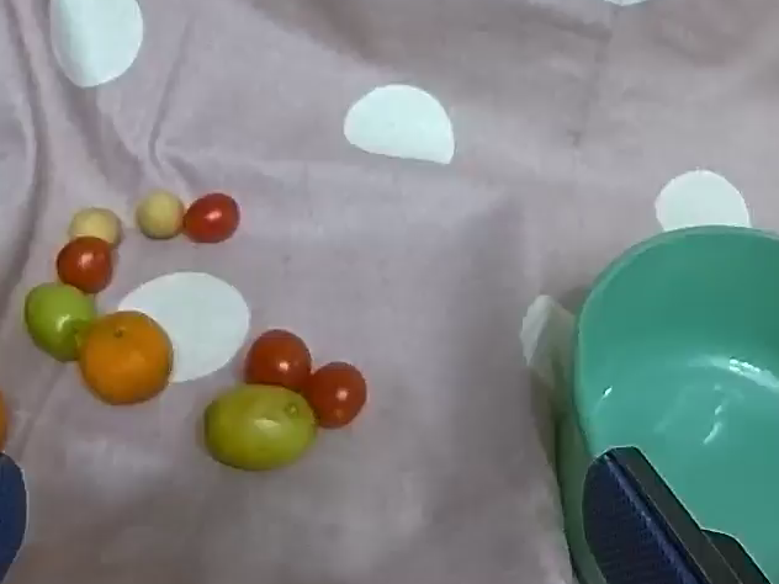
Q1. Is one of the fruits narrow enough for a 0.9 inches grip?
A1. no

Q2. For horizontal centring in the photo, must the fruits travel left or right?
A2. right

